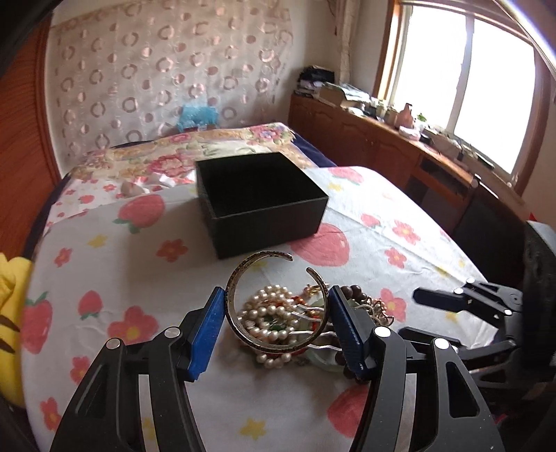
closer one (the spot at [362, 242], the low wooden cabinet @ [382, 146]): the spot at [362, 242]
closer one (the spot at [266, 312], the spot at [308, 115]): the spot at [266, 312]
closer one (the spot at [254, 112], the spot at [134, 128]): the spot at [134, 128]
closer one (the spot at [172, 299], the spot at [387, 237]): the spot at [172, 299]
